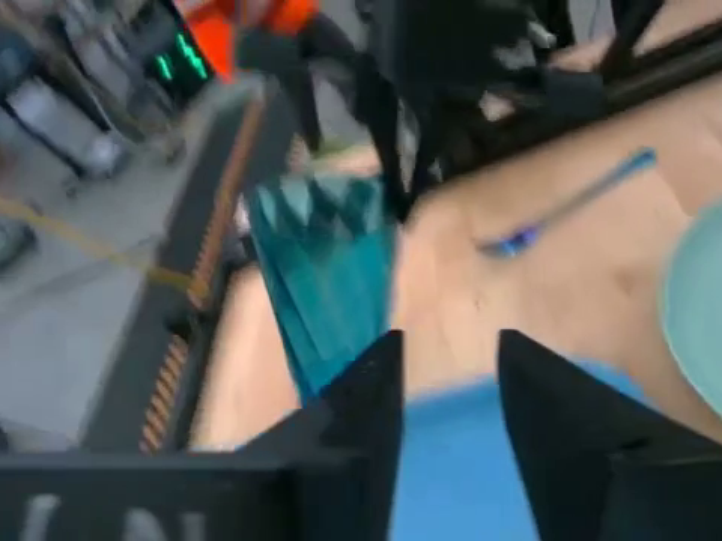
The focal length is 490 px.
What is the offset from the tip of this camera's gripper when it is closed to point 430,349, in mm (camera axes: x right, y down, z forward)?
(45, 53, 341)

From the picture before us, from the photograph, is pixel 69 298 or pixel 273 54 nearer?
pixel 273 54

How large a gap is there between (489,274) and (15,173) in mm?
6539

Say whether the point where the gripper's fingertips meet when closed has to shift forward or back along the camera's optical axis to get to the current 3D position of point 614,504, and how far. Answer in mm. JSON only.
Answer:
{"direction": "back", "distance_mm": 53}

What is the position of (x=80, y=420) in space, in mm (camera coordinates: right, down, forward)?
(-1236, 664, 2262)

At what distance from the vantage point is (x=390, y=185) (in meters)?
0.27

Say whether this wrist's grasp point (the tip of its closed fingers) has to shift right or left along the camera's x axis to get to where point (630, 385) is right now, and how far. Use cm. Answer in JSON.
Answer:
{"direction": "right", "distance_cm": 16.2}

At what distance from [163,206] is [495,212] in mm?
3198

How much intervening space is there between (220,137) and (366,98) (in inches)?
141.99

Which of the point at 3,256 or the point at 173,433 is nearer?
the point at 173,433

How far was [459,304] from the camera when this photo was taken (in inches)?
18.26

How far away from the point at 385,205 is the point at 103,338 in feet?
8.96

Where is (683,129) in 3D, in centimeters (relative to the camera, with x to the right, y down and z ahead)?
(31.6, -13.8, 44.8)

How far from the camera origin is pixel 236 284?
2.256 feet

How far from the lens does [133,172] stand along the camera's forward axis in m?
4.16

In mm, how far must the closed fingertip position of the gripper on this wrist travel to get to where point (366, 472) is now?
49

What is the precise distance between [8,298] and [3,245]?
1.12 m

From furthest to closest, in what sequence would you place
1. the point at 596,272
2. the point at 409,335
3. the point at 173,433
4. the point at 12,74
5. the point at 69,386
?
the point at 12,74 > the point at 69,386 > the point at 173,433 > the point at 409,335 > the point at 596,272

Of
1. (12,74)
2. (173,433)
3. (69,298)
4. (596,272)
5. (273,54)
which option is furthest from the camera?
(12,74)

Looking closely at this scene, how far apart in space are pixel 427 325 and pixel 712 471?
43.3cm

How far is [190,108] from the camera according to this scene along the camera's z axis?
449.5 cm

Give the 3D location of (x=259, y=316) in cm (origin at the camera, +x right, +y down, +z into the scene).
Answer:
(-12.4, 5.7, 61.8)

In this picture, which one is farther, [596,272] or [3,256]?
[3,256]

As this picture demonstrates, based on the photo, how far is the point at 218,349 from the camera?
618 mm

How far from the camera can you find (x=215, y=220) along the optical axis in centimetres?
279.0

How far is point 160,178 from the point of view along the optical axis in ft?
12.22

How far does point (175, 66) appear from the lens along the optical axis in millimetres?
4443
